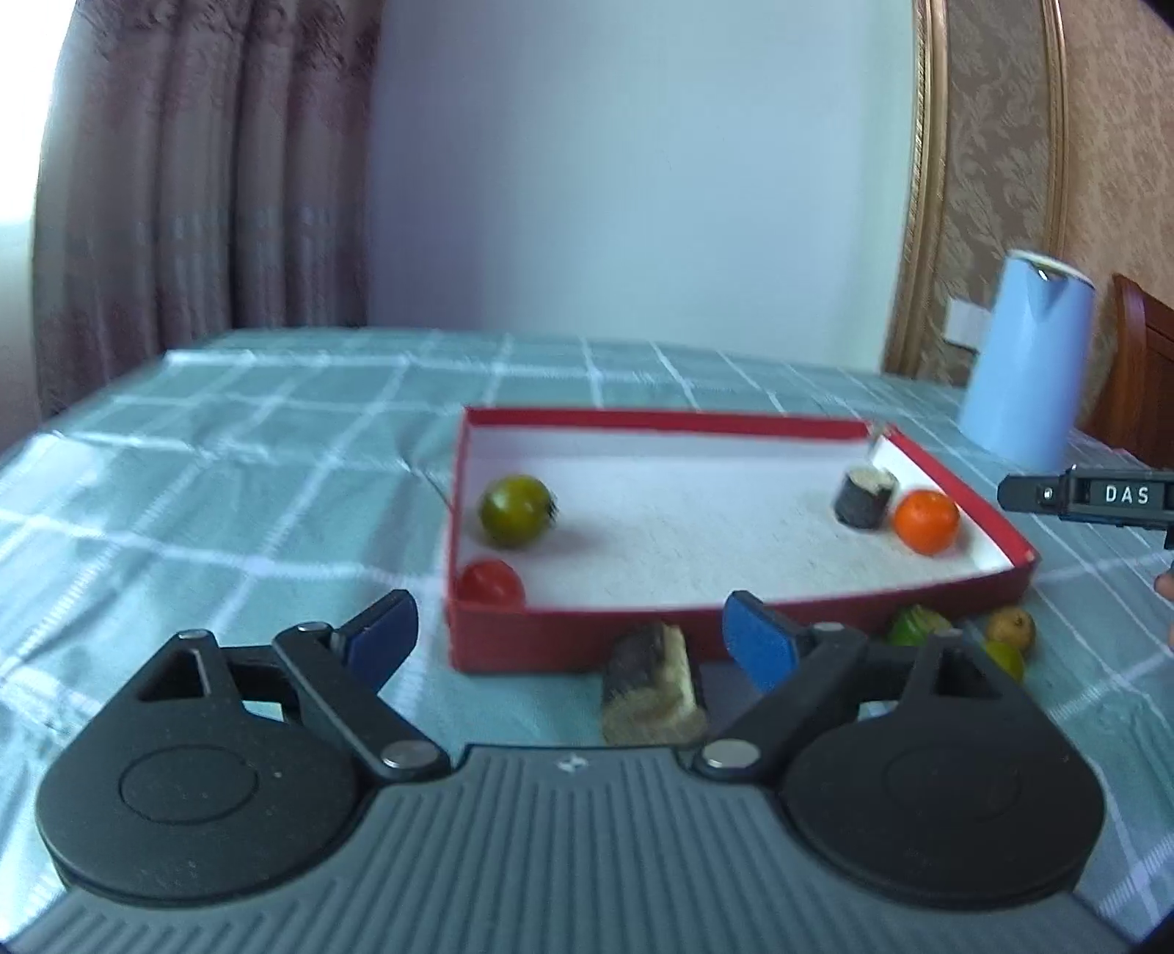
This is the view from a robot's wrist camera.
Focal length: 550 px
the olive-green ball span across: 3.5cm
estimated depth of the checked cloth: 31.0cm
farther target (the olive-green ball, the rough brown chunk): the olive-green ball
